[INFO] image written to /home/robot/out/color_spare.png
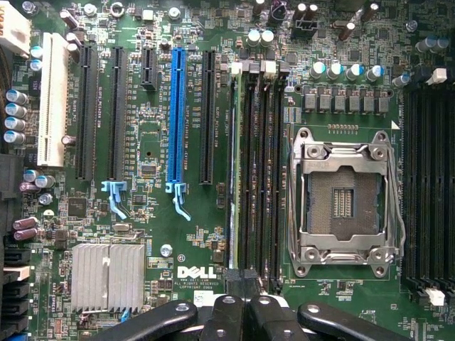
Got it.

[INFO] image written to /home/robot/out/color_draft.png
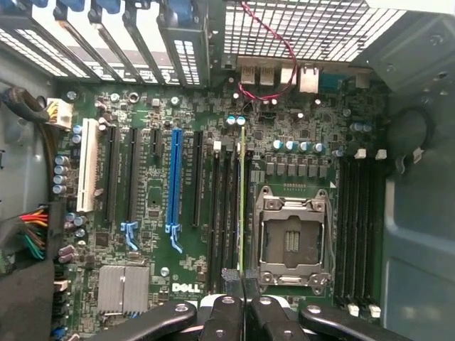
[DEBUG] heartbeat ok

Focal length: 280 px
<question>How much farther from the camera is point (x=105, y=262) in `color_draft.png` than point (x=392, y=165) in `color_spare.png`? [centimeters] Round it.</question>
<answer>7 centimetres</answer>
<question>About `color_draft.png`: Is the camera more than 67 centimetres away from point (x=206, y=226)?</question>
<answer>no</answer>
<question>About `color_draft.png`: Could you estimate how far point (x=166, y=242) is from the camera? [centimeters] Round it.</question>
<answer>27 centimetres</answer>
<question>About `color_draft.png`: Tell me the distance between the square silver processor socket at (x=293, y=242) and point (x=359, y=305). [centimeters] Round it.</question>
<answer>8 centimetres</answer>
